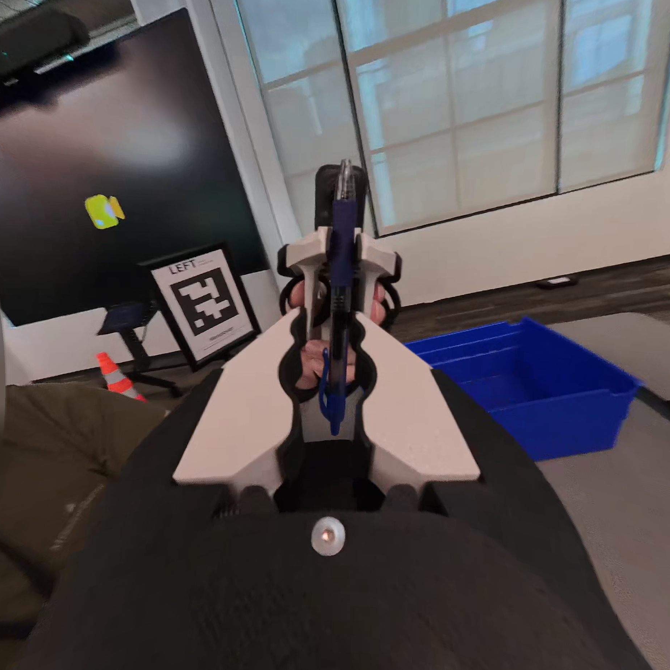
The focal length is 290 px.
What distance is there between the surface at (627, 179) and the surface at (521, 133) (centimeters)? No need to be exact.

92 cm

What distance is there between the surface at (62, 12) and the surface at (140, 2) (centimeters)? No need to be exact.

140 cm

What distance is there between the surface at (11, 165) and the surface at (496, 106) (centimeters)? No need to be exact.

311 cm

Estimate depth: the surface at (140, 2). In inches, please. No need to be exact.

74 in

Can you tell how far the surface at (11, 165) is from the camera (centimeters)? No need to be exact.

132 cm

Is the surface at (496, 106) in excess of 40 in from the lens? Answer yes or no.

Yes

